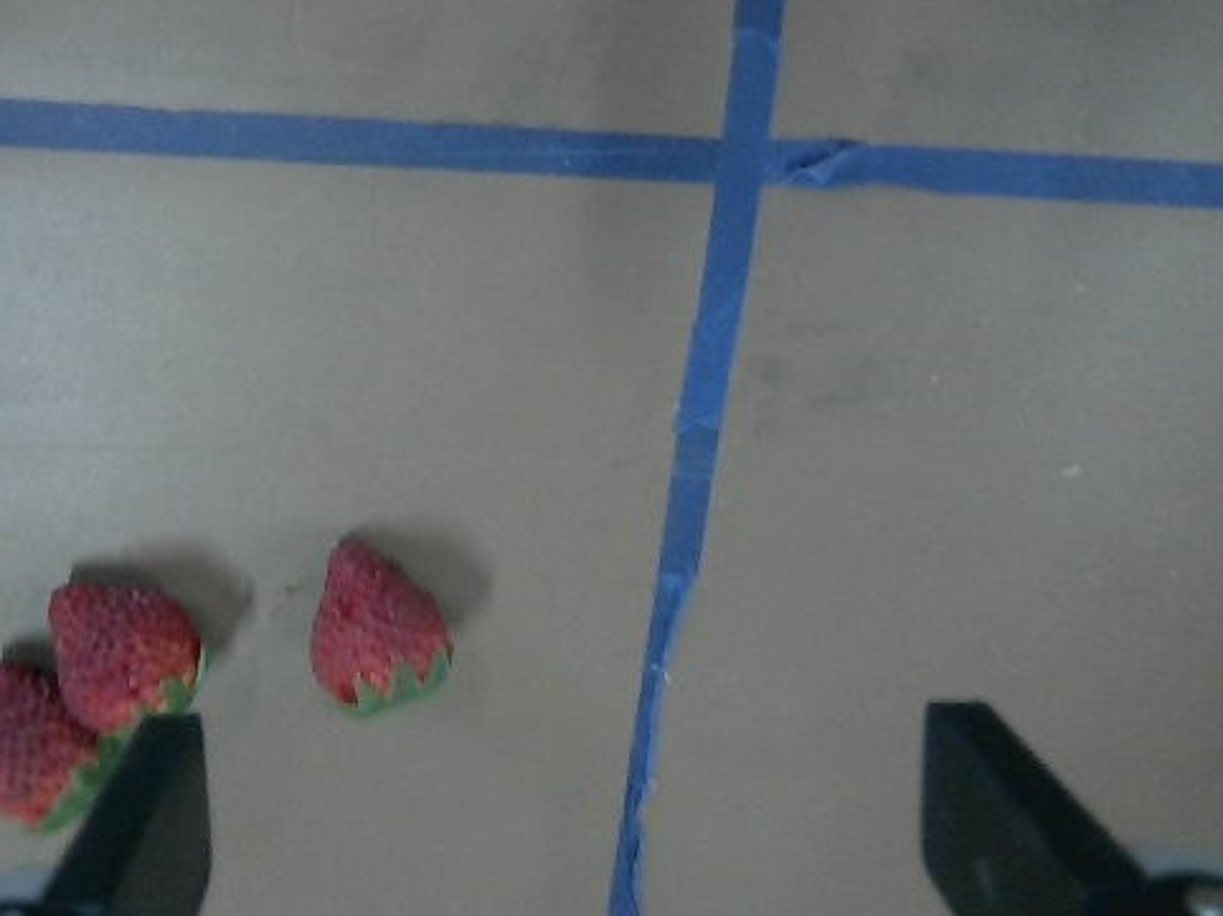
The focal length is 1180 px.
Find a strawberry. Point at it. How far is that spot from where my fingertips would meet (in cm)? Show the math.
Where the fingertips would meet: at (557, 735), depth ≈ 16.0 cm
Strawberry: at (381, 648), depth ≈ 25.7 cm
Forward = object depth − fingertip depth = 25.7 − 16.0 = 9.7 cm
Right of the fingertips ≈ -3.1 cm
Down from the fingertips ≈ 1.6 cm
Distance = √(forward² + right² + down²) = √(9.7² + (-3.1)² + 1.6²) = 10.3 cm
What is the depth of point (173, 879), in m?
0.130
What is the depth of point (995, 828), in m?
0.125
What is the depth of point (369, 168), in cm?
24.8
